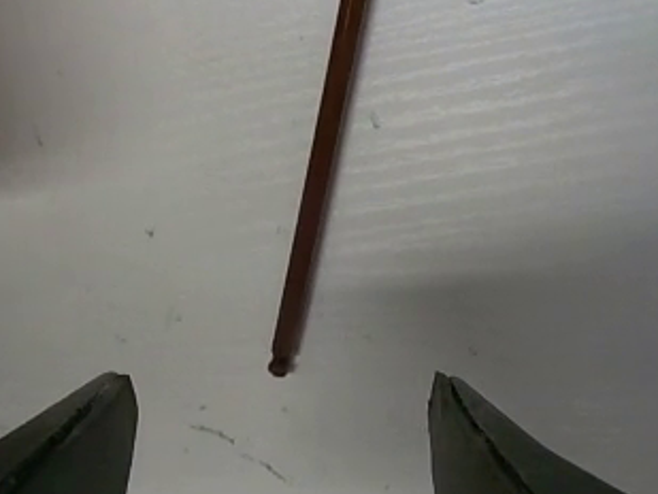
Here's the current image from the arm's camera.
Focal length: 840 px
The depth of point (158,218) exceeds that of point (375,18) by 38 mm.
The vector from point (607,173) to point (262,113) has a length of 86 mm.
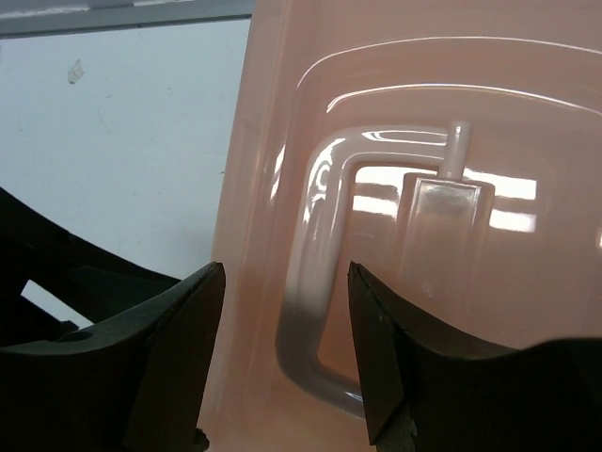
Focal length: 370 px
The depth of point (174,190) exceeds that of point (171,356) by 334 mm.
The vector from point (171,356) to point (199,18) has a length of 431 mm.
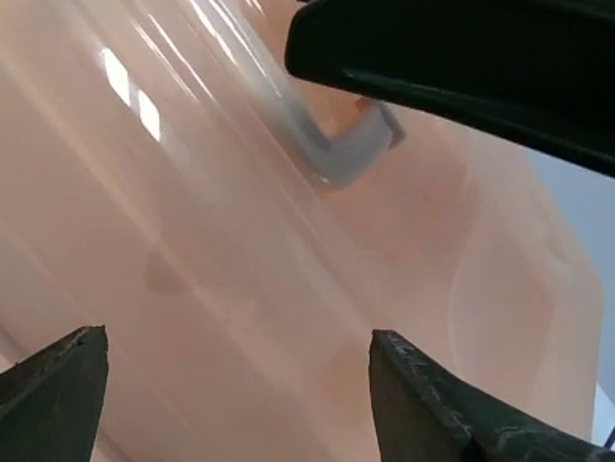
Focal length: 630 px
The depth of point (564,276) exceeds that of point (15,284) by 109 mm.
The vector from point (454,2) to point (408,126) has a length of 106 mm.
